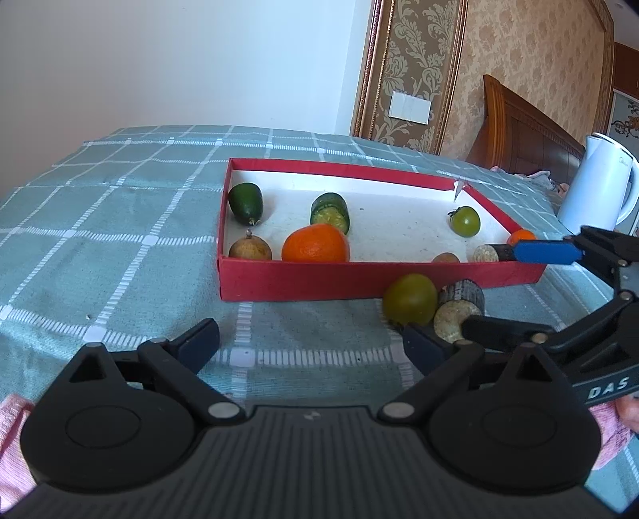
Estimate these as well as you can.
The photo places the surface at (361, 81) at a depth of 0.773 metres.
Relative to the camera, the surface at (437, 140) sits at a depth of 1.000 metres.
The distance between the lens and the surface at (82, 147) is 0.420 metres.
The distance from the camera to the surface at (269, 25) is 0.667 metres.
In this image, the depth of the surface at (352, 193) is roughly 0.348 metres.
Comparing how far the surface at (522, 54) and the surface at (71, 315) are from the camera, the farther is the surface at (522, 54).
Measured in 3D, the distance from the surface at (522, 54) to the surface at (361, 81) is 1.035 metres.
